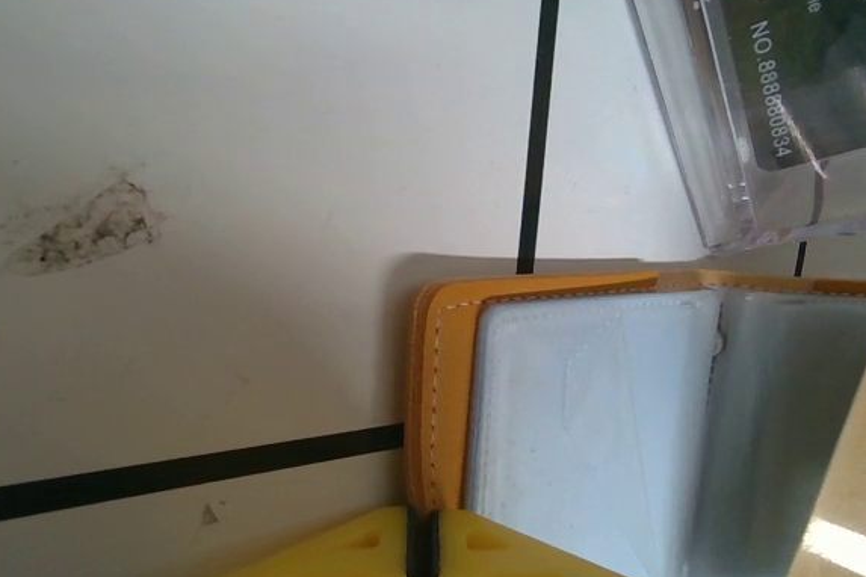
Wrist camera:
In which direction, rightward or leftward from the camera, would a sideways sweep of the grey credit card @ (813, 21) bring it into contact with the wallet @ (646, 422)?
Leftward

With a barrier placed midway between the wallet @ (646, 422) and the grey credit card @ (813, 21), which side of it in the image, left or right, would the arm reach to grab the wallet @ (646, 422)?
Left

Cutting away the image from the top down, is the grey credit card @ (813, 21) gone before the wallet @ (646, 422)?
Yes

